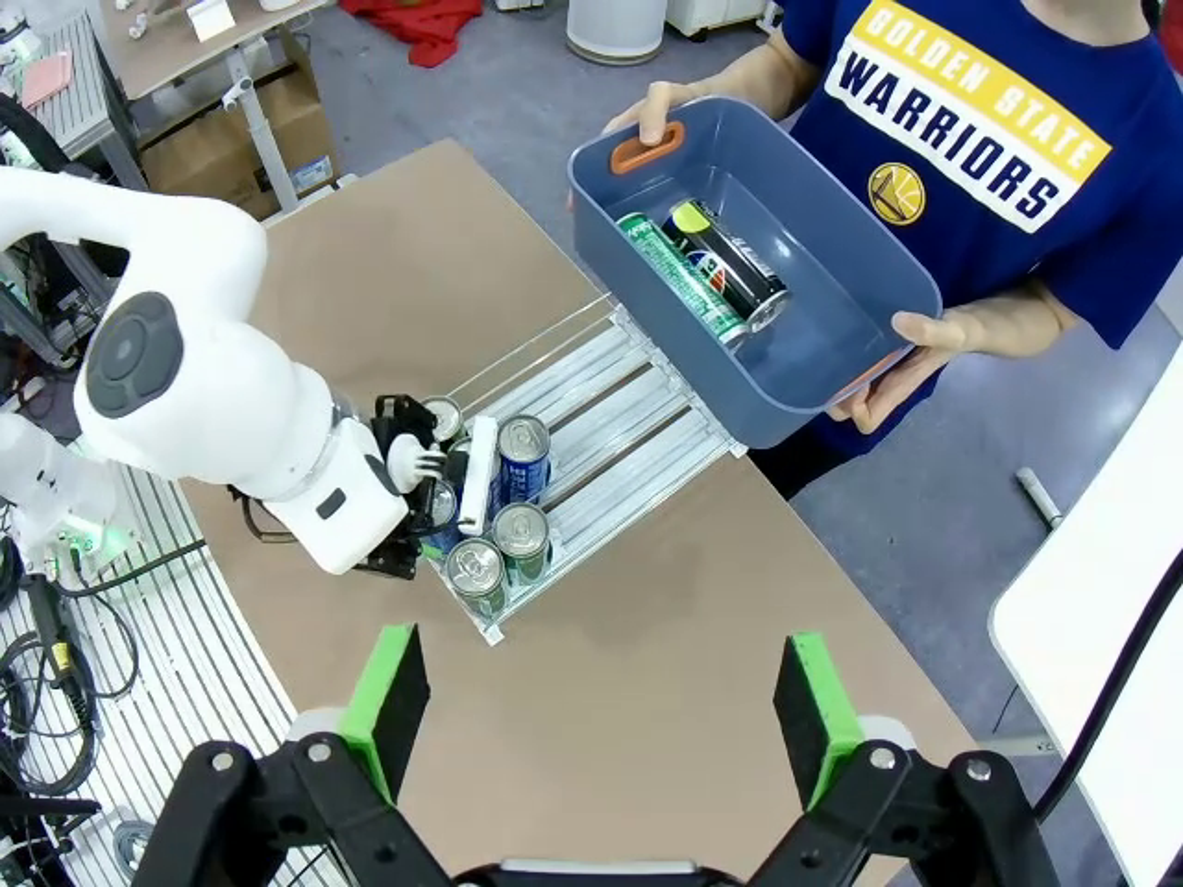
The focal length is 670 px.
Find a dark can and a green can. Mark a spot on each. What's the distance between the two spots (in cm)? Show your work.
Dark can: at (725, 259), depth ~ 53.3 cm
Green can: at (520, 525), depth ~ 59.2 cm
Gap in the image plane ~ 28.7 cm
Depth gap = 59.2 - 53.3 = 5.9 cm
Distance = sqrt(gap in the image plane**2 + depth gap**2) = sqrt(28.7**2 + 5.9**2) = 29.3 cm
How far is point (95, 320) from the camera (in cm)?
163.9
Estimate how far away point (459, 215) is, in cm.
90.6
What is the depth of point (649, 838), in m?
0.620
